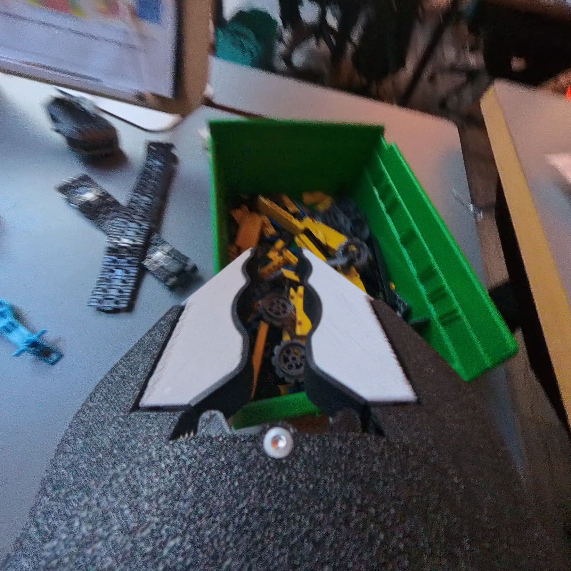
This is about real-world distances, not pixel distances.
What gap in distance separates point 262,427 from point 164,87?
16.20 inches

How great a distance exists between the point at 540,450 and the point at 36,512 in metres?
1.388

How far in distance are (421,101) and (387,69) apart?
0.481 metres

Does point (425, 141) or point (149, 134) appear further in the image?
point (425, 141)

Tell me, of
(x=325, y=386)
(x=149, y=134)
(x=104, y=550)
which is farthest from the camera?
(x=149, y=134)

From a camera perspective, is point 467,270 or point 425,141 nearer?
point 467,270

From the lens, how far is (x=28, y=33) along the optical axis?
0.979 feet

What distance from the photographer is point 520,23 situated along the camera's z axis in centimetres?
118.4

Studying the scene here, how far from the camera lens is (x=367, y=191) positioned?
1.124 ft

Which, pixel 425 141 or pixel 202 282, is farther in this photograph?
pixel 425 141

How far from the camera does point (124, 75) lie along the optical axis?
0.313 metres

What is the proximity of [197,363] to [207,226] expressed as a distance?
0.936ft

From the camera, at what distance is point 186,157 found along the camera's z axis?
1.251ft

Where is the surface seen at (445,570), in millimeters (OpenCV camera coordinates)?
(23, 41, 39)

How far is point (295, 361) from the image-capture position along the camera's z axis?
241 millimetres

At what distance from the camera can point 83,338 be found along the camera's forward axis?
0.247m

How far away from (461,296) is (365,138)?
21.8 centimetres

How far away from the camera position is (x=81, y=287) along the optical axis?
269 millimetres

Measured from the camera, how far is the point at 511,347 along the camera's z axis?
0.636ft

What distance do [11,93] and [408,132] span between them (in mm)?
682

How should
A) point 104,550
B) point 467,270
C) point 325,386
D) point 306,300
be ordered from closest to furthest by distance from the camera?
point 104,550 < point 325,386 < point 306,300 < point 467,270

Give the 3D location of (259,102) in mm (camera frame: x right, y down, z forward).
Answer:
(-50, -347, 476)

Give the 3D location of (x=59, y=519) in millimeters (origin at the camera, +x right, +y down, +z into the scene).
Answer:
(-39, 40, 45)
